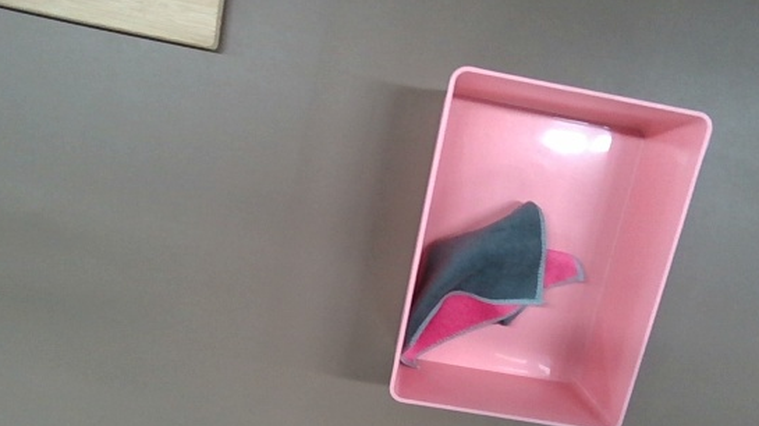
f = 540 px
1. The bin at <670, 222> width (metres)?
0.252 m
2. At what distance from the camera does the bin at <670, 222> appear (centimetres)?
51.7 cm
